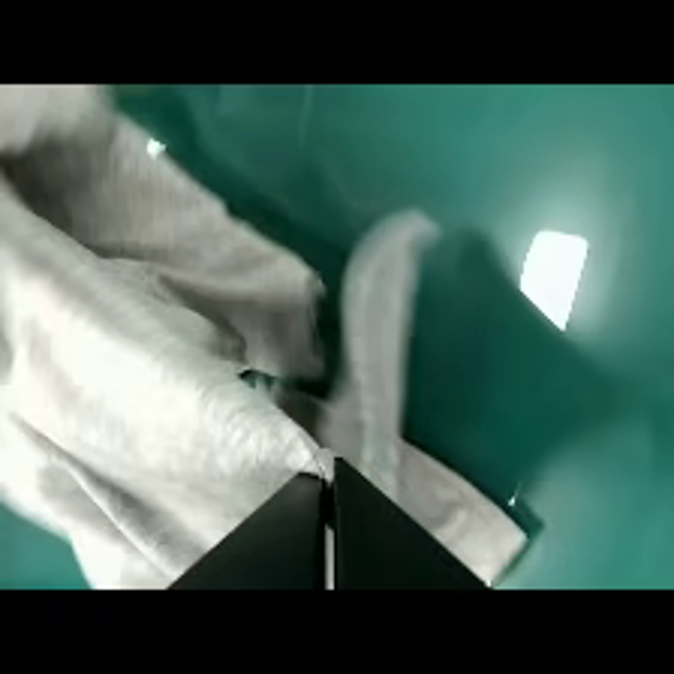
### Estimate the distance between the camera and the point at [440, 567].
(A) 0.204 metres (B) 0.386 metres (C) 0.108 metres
C

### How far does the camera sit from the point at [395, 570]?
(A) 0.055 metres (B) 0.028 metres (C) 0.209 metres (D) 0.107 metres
D

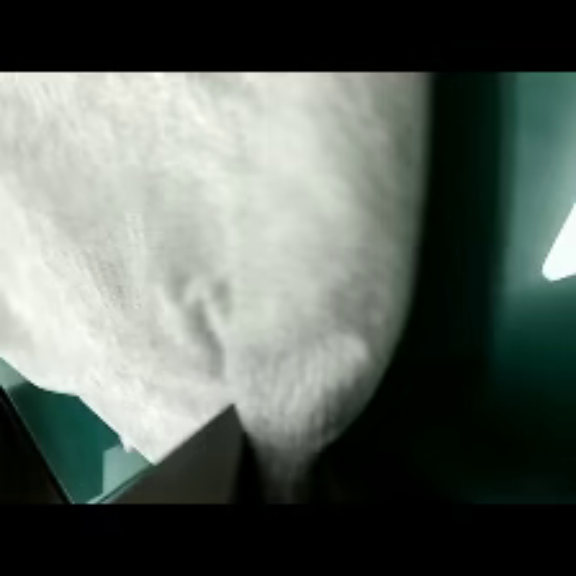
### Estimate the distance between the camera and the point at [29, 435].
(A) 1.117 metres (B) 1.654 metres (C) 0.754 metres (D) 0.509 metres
D

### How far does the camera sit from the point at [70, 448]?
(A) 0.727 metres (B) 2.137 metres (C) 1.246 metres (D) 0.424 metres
D

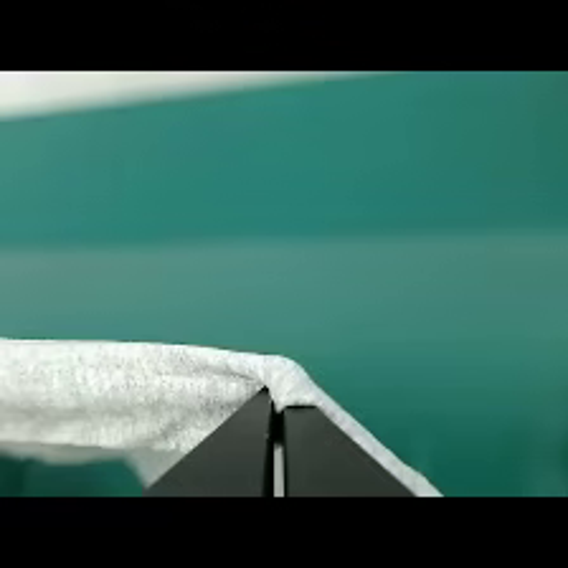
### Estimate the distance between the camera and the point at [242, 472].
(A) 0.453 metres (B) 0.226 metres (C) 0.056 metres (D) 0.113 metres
D

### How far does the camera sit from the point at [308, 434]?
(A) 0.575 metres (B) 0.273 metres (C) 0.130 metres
C

